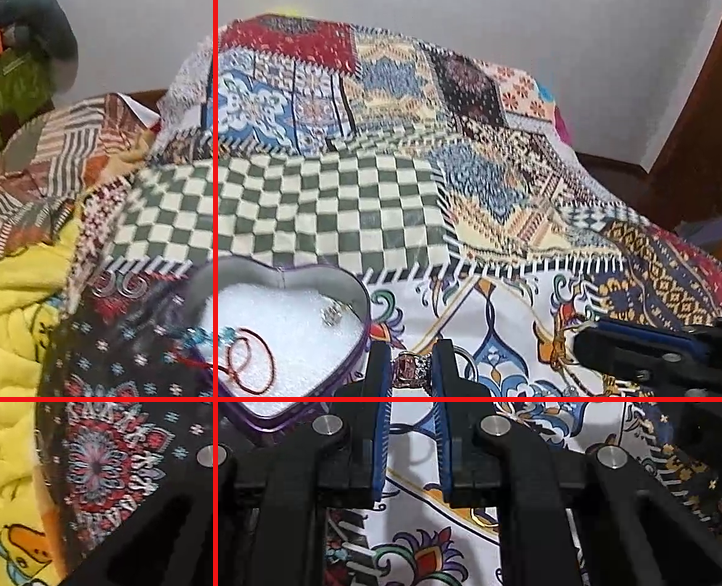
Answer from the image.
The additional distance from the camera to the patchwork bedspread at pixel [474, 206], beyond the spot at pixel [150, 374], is 9.8cm.
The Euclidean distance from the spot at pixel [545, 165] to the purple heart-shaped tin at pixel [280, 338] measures 57.6cm.
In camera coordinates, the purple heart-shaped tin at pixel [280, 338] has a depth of 19.2cm.
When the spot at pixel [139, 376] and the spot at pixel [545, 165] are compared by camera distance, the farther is the spot at pixel [545, 165].
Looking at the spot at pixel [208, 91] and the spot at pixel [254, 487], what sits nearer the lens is the spot at pixel [254, 487].
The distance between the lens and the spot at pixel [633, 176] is 179.0cm.
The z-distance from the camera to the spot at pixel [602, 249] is 27.5cm.
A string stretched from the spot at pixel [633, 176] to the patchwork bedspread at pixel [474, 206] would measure 224.6cm.
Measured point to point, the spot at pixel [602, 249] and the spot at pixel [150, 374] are 34.5cm apart.
